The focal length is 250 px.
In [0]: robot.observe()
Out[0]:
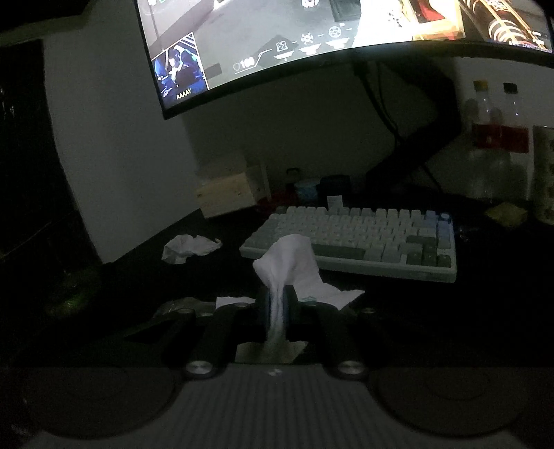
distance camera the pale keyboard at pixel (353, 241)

13.1 inches

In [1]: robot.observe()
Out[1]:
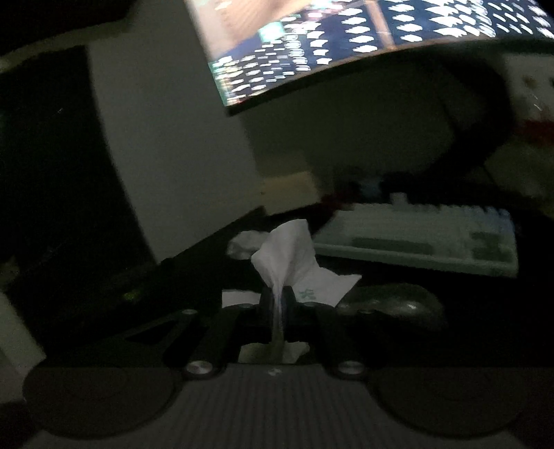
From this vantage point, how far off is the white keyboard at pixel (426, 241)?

11.7 inches

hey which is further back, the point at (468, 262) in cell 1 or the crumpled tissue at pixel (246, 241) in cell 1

the crumpled tissue at pixel (246, 241) in cell 1

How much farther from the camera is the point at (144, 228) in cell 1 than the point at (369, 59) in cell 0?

38.4 inches

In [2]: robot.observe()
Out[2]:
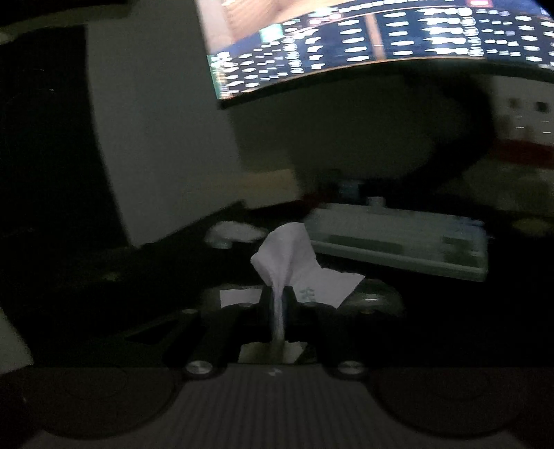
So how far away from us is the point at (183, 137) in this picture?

38.6 inches

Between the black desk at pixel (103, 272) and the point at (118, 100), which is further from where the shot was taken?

the point at (118, 100)

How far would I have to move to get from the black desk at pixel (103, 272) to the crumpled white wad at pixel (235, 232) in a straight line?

11.0 inches

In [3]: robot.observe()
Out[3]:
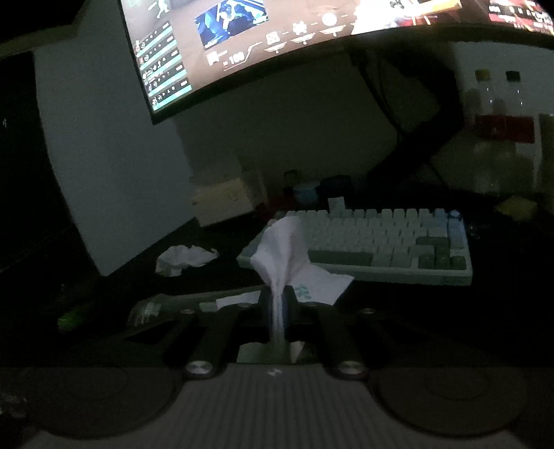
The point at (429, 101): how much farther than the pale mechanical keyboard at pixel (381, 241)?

2.9 inches

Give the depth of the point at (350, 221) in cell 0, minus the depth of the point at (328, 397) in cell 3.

13.1 inches

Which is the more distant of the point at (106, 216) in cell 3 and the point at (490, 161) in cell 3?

the point at (106, 216) in cell 3

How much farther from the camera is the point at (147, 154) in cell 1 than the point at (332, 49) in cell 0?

37.4 inches

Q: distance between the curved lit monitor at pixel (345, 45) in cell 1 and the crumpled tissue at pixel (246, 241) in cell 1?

13.9 inches

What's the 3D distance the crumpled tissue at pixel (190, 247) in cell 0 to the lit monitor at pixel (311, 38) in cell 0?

14.9 inches

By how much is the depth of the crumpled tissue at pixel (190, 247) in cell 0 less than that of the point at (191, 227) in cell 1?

33.0 inches

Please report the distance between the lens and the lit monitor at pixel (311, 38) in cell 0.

9.4 inches

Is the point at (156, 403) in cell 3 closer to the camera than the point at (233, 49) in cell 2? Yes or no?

yes

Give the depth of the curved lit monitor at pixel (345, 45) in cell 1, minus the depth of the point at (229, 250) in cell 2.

-7.9 inches

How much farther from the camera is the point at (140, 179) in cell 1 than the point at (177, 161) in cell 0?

12.5 inches

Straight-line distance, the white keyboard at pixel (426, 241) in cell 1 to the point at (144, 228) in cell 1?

48.8 inches

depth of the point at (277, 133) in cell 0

23.9 inches

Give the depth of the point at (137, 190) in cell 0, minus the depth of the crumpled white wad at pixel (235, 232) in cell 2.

22.6 inches

